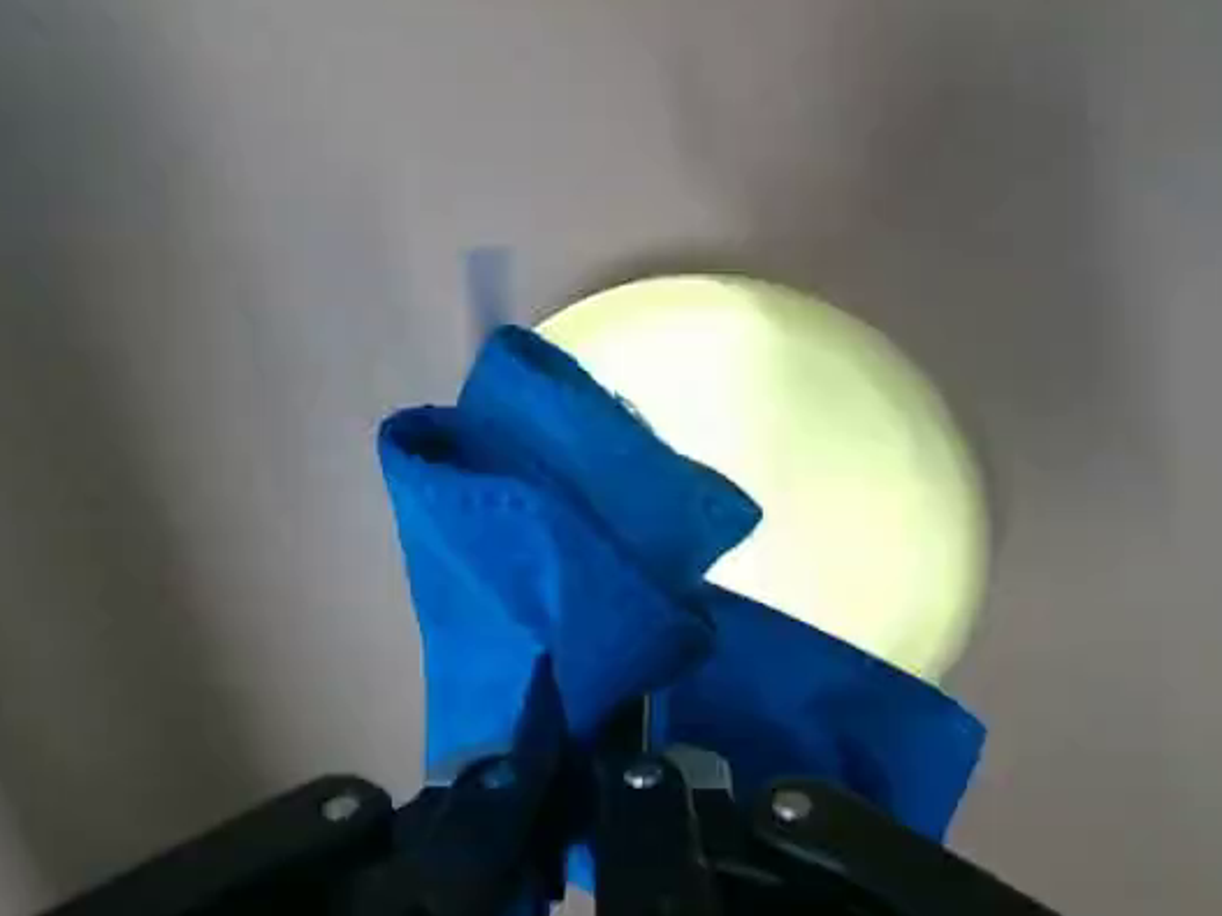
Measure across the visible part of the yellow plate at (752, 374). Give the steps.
Real size ≈ 16.5 cm
Opposite edges: (680, 276), (949, 665)
Size in pixels = √((949 - 680)² + (665 - 276)²) = 473 px
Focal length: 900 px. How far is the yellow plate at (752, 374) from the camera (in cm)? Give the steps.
Depth = focal length × real size / size in pixels = 900 × 16.5 / 473 = 31.4 cm
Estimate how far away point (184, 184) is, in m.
0.335
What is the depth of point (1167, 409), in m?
0.285
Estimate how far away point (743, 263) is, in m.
0.300
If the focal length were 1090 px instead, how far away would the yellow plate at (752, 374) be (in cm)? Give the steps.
Depth = focal length × real size / size in pixels = 1090 × 16.5 / 473 = 38.0 cm
